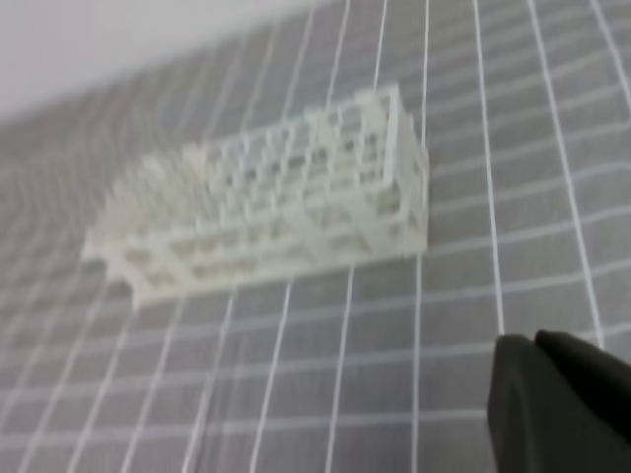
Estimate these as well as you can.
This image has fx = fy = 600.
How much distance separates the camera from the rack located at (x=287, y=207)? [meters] 0.376 meters
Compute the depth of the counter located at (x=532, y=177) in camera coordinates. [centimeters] 39.1 centimeters
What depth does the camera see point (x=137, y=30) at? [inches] 32.1 inches
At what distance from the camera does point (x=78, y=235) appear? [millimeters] 612 millimeters
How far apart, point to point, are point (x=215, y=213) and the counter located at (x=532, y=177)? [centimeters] 21.1 centimeters
